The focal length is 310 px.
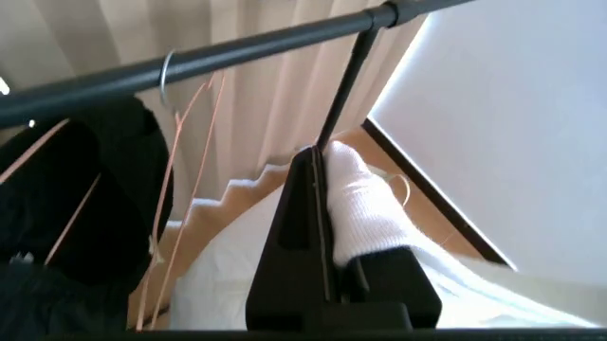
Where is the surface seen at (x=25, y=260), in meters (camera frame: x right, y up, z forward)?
(-0.260, -0.087, 0.291)

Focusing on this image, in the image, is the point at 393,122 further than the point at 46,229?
Yes

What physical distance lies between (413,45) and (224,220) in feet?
3.751

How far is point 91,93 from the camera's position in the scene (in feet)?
0.679

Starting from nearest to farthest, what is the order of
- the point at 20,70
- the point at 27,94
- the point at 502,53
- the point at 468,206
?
1. the point at 27,94
2. the point at 20,70
3. the point at 502,53
4. the point at 468,206

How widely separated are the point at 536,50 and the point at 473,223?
812 millimetres

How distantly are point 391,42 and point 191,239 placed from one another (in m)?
1.179

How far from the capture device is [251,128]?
1218mm

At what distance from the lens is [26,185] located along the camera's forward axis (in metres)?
0.332

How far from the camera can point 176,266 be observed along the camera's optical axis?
48.99 inches

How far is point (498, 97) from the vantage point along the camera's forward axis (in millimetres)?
1177

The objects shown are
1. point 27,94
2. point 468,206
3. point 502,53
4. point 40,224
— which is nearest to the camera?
point 27,94

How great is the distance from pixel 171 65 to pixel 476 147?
1396 millimetres

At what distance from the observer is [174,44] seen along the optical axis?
2.420 ft

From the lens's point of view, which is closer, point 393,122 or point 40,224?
point 40,224

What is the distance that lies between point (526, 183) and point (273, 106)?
3.438ft

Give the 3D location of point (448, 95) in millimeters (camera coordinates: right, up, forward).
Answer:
(636, 319, 1336)

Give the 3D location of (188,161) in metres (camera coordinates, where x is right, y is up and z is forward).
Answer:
(-0.412, 0.028, 1.140)

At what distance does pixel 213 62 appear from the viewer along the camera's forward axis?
0.247 metres

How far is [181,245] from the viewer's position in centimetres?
130.8

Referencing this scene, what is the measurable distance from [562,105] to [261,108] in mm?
1031

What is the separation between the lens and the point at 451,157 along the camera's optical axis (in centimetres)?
144.7
